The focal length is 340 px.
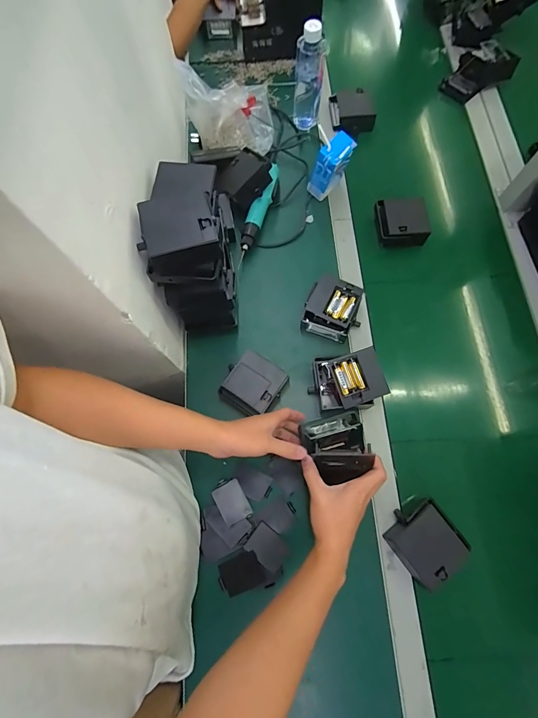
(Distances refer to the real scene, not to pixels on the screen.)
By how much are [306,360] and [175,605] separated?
39.5 cm

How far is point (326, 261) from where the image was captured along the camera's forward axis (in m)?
0.67

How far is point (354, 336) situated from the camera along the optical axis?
2.071 feet

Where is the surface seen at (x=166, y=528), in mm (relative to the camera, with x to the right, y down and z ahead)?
(-110, 181, 366)

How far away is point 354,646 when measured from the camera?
0.48 m

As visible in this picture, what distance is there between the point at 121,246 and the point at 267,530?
453mm

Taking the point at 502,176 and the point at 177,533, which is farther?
the point at 502,176

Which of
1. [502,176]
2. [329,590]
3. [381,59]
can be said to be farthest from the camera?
[381,59]

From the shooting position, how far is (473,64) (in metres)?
0.79

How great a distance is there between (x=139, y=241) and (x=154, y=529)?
0.34 m

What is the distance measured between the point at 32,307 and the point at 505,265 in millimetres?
898

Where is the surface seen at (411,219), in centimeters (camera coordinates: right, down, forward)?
(27.5, -27.0, 66.0)

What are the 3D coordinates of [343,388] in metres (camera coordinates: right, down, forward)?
(0.120, 0.048, 0.553)

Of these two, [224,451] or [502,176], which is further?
[502,176]

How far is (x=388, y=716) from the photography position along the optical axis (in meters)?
0.46

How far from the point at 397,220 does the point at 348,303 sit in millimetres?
217

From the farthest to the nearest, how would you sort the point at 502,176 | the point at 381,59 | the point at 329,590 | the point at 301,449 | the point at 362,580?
the point at 381,59
the point at 502,176
the point at 362,580
the point at 301,449
the point at 329,590

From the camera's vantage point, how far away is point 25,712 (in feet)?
0.60

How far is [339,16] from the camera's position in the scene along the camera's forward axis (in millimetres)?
1083

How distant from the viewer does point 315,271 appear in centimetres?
66.3

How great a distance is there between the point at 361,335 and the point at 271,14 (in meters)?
0.78

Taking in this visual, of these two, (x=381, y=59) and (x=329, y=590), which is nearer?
(x=329, y=590)

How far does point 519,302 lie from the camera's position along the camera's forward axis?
0.74m
